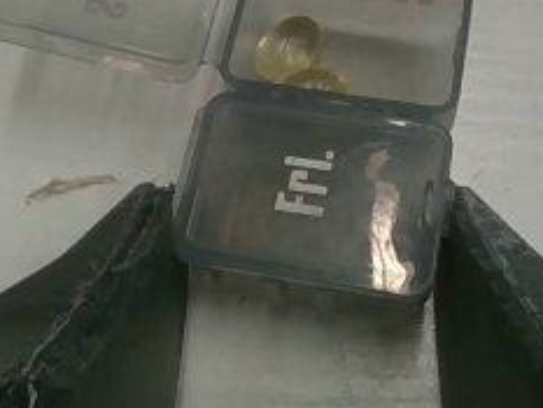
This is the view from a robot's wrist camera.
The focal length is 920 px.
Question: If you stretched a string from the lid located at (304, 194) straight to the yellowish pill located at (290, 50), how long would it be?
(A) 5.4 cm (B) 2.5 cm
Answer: B

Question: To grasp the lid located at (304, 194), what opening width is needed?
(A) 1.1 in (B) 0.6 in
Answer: A

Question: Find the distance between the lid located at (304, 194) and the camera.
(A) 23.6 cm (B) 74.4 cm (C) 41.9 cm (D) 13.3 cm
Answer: D

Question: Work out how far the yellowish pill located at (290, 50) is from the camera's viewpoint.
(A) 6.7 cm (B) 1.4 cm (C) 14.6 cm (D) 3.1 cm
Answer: C

